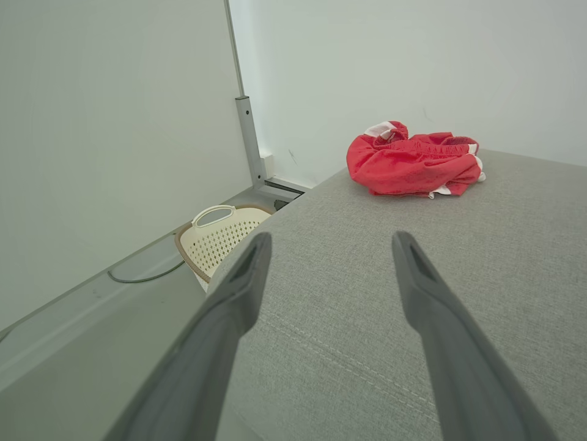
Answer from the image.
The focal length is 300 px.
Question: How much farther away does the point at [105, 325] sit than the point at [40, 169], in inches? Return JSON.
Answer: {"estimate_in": 3.9}

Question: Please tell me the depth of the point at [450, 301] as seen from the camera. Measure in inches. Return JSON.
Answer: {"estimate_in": 2.9}

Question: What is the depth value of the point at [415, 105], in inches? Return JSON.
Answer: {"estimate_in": 27.5}

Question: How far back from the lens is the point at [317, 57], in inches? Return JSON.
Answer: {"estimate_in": 32.2}

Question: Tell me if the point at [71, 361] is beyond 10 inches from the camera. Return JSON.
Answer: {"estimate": true}

